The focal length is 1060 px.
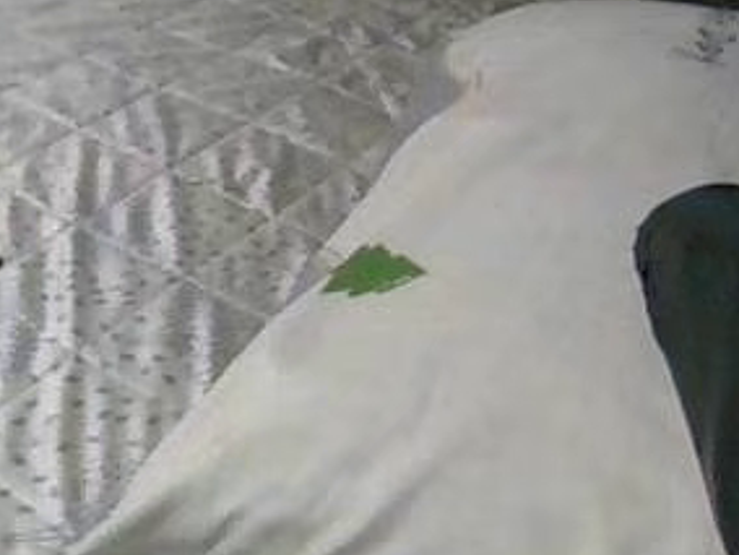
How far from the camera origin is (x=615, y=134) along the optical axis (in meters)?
0.572

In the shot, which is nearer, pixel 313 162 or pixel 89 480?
pixel 89 480

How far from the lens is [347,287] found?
1.670ft

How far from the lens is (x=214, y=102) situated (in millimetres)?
873

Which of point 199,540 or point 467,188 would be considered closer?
point 199,540

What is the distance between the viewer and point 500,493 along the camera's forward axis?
0.427 m

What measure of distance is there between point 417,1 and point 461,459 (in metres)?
0.705

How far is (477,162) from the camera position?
0.569 m

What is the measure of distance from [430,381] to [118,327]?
0.273 metres

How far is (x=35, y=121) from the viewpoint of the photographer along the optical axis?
0.829 meters

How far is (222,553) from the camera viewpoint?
0.449 meters

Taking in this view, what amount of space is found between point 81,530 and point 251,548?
5.58 inches

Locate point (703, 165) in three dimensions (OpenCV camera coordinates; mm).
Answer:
(166, -57, 547)

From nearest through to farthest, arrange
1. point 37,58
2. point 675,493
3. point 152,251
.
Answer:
1. point 675,493
2. point 152,251
3. point 37,58

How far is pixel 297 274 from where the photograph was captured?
719mm

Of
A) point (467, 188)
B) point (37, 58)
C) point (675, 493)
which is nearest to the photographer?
point (675, 493)

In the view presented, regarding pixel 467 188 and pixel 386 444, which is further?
pixel 467 188

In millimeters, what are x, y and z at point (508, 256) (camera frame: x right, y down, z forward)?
(64, -10, 505)

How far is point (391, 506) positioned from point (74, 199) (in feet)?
1.378

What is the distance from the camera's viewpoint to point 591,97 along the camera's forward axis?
60.4cm

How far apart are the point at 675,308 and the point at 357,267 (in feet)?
1.368

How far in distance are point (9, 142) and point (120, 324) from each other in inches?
9.15

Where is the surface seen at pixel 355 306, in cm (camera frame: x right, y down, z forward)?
(-0.8, 1.3, 49.7)
